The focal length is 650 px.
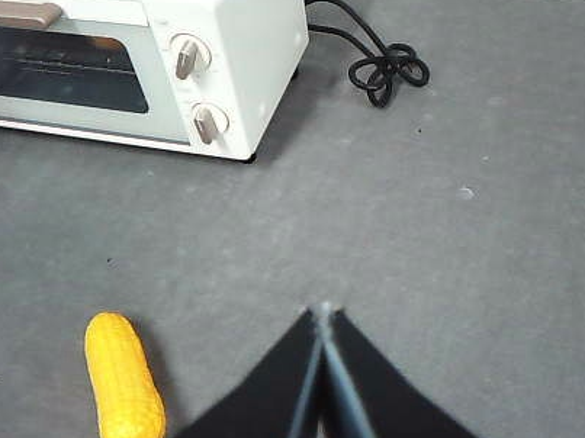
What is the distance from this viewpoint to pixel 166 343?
1.851 feet

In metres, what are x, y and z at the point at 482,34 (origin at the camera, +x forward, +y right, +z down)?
(0.802, 0.238, -0.232)

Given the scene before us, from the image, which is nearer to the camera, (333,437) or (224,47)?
(333,437)

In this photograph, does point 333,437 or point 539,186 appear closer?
point 333,437

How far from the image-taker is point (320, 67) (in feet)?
2.602

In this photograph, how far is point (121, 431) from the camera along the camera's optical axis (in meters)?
0.477

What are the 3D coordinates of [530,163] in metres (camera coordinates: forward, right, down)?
(0.649, 0.241, -0.057)

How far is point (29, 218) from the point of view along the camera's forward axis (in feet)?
2.223

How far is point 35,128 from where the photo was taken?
0.726 m

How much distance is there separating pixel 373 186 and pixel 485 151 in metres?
0.125

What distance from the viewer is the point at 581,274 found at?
1.828ft

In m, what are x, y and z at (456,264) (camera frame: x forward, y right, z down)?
(0.580, 0.147, 0.041)

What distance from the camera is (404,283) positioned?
1.883 ft

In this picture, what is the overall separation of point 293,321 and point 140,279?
0.500 feet

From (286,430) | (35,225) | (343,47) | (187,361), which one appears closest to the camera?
(286,430)

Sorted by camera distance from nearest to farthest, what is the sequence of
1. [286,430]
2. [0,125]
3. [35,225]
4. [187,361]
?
1. [286,430]
2. [187,361]
3. [35,225]
4. [0,125]

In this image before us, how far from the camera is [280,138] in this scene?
2.351 feet

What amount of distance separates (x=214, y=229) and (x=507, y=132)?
0.324 meters

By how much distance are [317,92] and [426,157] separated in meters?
0.166

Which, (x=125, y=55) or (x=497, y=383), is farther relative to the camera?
(x=125, y=55)

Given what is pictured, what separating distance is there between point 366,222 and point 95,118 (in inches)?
11.77

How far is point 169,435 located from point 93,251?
0.210m

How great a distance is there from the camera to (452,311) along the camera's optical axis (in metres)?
0.549
